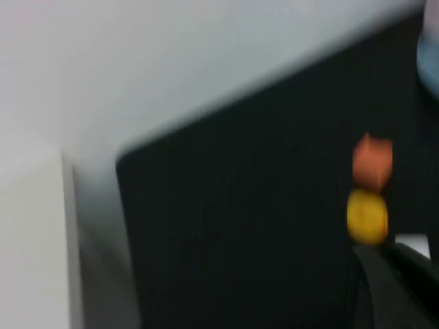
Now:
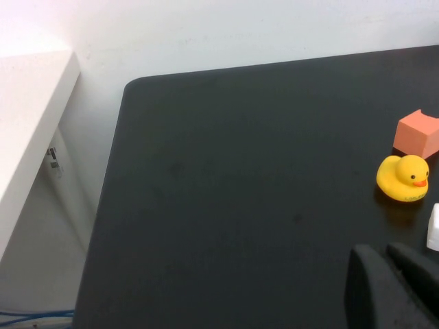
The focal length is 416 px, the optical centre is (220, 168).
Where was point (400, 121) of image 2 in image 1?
[354, 160]
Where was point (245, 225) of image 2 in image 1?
[259, 292]
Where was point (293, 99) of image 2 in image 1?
[262, 144]
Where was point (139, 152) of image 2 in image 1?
[153, 240]
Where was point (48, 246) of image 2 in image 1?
[89, 296]
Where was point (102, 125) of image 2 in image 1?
[104, 196]
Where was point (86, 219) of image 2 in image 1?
[115, 269]
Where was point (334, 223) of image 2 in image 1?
[325, 271]
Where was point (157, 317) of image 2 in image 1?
out of view
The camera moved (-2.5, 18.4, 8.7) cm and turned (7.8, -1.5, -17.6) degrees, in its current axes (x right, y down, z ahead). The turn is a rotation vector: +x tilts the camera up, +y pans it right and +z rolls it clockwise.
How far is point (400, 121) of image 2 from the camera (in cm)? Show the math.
In image 1: (354, 160)
Lens distortion: small
With the camera's turn undone = (354, 160) rotated by (-7.8, 1.5, 17.6) degrees = (355, 260)
Shift in y = 260 - 121 = 139 px
Pixels from centre = 260 - 168 = 92 px
Depth = (focal length · move down - pixels from centre · move ahead) / shift = (416 · 18.4 - 92 · 8.7) / 139 = (7654.4 - 800.4) / 139 = 6854 / 139 = 49.3 cm
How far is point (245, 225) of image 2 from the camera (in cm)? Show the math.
In image 1: (259, 292)
Lens distortion: small
With the camera's turn undone = (259, 292) rotated by (-7.8, 1.5, 17.6) degrees = (222, 364)
Shift in y = 364 - 225 = 139 px
Pixels from centre = 364 - 168 = 196 px
Depth = (focal length · move down - pixels from centre · move ahead) / shift = (416 · 18.4 - 196 · 8.7) / 139 = (7654.4 - 1705.2) / 139 = 5949.2 / 139 = 42.8 cm
